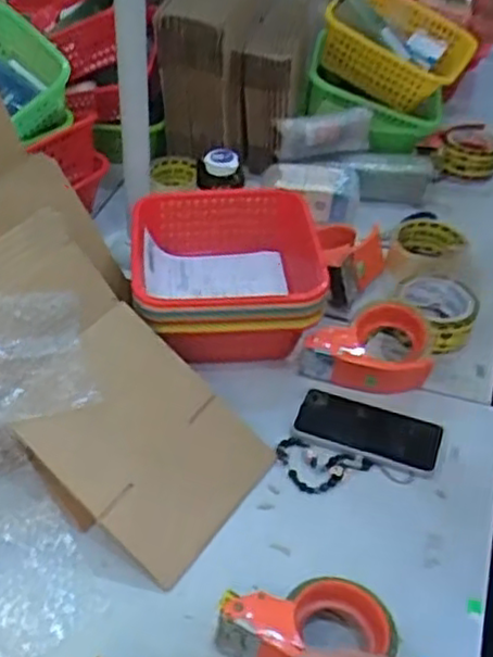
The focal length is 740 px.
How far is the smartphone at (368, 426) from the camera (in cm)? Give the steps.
Edge pixels: (298, 410), (438, 452)
Physical span across the view ~ 16.3 cm
Apparent span = sqrt((438 - 298)**2 + (452 - 410)**2) = 146 px
Depth = focal length * physical span / apparent span = 740 * 16.3 / 146 = 82.6 cm
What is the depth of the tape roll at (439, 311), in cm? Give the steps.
Edge pixels: (412, 276), (460, 348)
Physical span across the view ~ 10.9 cm
Apparent span = sqrt((460 - 412)**2 + (348 - 276)**2) = 87 px
Depth = focal length * physical span / apparent span = 740 * 10.9 / 87 = 92.7 cm
